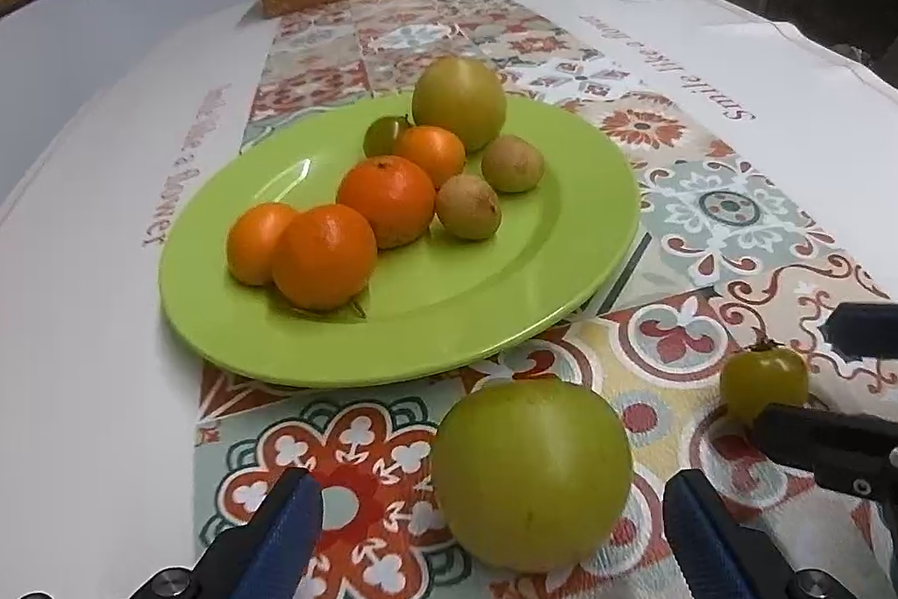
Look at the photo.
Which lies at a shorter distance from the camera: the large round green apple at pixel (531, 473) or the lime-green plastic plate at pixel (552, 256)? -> The large round green apple.
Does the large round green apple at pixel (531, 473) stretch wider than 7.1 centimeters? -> No.
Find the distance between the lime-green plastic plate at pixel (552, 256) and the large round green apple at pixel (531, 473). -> 0.11 meters.
